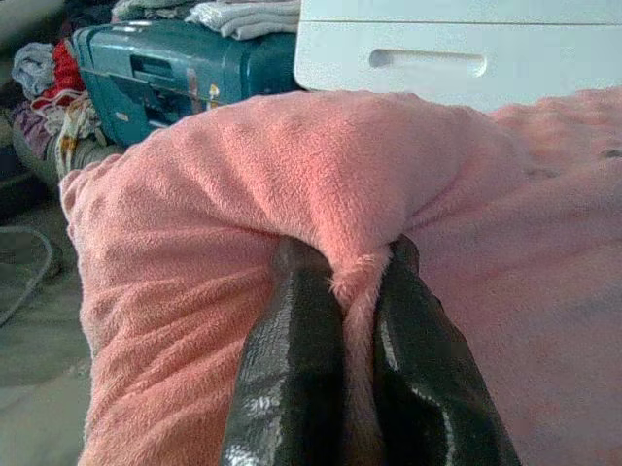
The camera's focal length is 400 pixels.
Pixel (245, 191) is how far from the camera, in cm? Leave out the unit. 10.1
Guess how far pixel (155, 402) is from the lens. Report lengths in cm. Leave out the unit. 8.6
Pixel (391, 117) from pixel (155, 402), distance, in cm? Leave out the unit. 8.6
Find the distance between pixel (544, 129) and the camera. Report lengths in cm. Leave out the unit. 19.5
